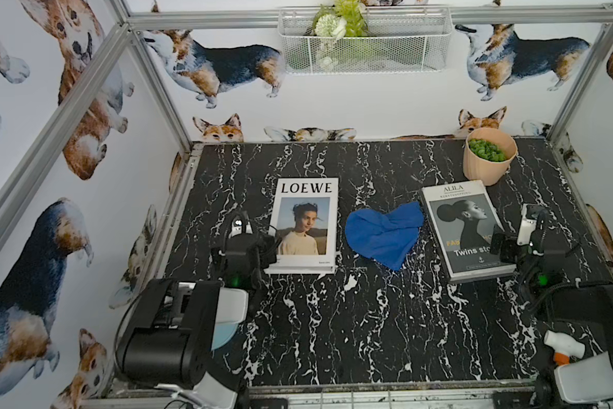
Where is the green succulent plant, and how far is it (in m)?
(487, 149), 1.062 m
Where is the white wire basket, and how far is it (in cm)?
(419, 38), 85.6 cm
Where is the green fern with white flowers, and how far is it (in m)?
(345, 18), 0.831 m
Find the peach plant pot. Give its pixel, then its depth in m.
(489, 153), 1.057 m
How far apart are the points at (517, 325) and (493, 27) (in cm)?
73.1
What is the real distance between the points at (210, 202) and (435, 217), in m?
0.629
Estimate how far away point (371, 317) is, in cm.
88.4
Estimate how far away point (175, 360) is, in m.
0.449
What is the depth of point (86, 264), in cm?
79.4
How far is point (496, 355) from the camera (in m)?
0.832
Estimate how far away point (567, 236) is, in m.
1.022
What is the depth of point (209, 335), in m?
0.496
